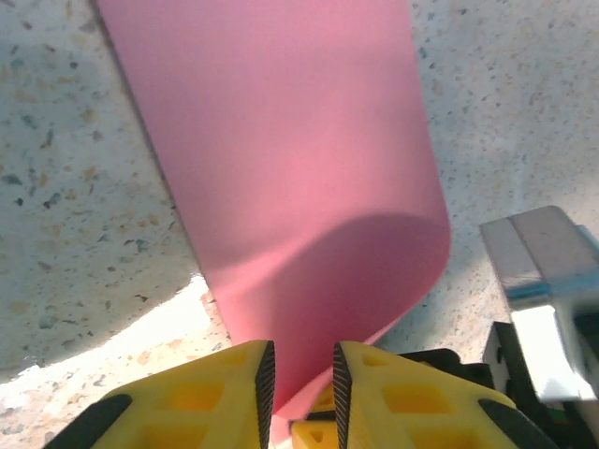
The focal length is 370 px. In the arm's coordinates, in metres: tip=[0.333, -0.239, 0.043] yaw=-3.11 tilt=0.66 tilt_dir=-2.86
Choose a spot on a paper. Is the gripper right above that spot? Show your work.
Paper: at (291, 168)
Going straight down, the gripper lands at: (242, 302)
Offset right in the image ≈ 0.019 m
Offset up in the image ≈ 0.042 m
Image right, in the arm's axes = (cos(yaw), sin(yaw)) = (cos(-3.11), sin(-3.11)) = (-1.000, -0.032)
Image up, in the arm's axes = (-sin(yaw), cos(yaw)) = (0.032, -1.000)
Move = offset right * image right + offset up * image up = 0.019 * (-1.000, -0.032) + 0.042 * (0.032, -1.000) = (-0.018, -0.043) m
Goal = tip + move = (0.333, -0.239) + (-0.018, -0.043) = (0.315, -0.282) m
Length of the move = sqrt((-0.018)^2 + (-0.043)^2) = 0.047 m
Lined up (within 0.02 m)? 0.047 >= 0.02, so no
